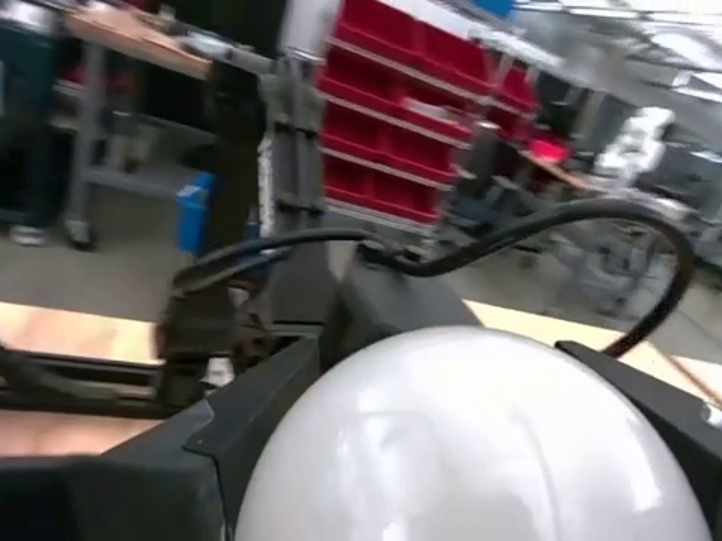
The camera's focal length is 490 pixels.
1. Say whether the spot at (322, 217) is located less than 50 cm from the camera that shot this.
Yep
2. Along the viewing direction, how far away is the spot at (685, 364)? (in centimetres)
118.1 cm
3. How far would I have to move to get from the spot at (59, 212) to the spot at (606, 513) in a straight line? (in centimetres)
282.1 cm
4. How far does the spot at (322, 217) sit from the spot at (629, 126)? (in centimetres)
311.9 cm
5. What is the distance between the camera and the spot at (35, 233)? (in centimetres)
224.8 cm
